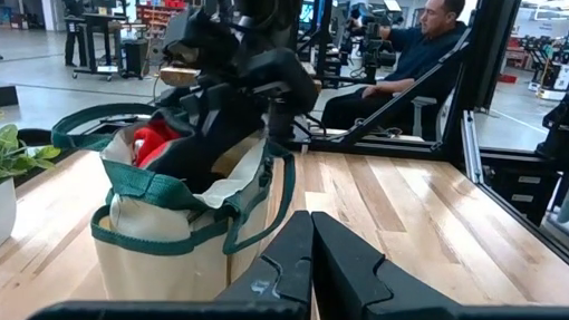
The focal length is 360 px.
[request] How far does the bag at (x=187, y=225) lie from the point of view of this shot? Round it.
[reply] It's about 23 cm away.
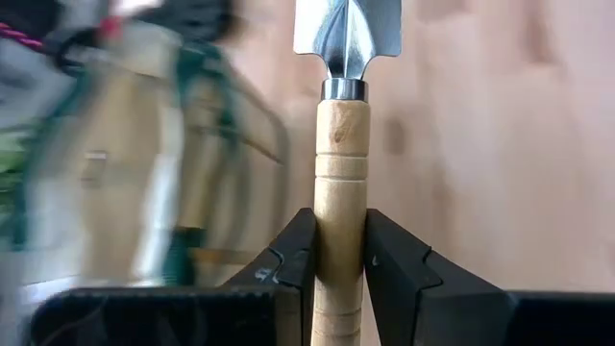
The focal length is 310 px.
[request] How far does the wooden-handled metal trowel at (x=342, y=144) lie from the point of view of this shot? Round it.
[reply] It's about 10 cm away.
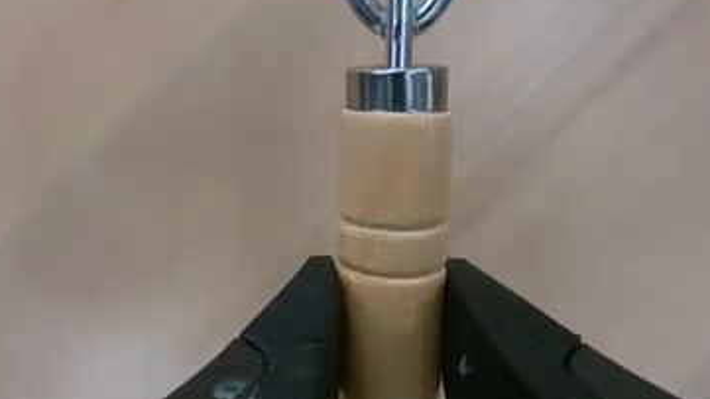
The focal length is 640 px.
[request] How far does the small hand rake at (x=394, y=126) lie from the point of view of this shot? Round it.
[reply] It's about 9 cm away.
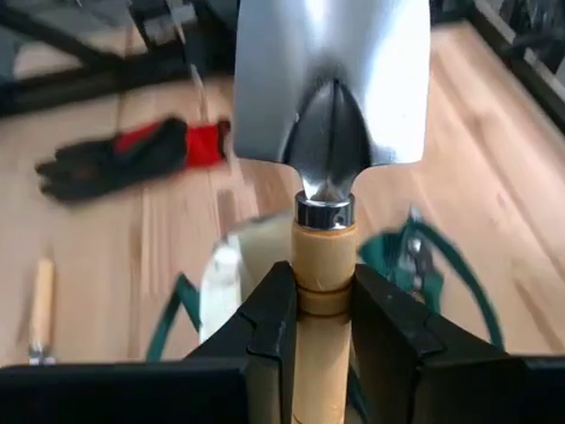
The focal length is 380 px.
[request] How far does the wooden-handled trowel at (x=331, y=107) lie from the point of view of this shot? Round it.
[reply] It's about 9 cm away.
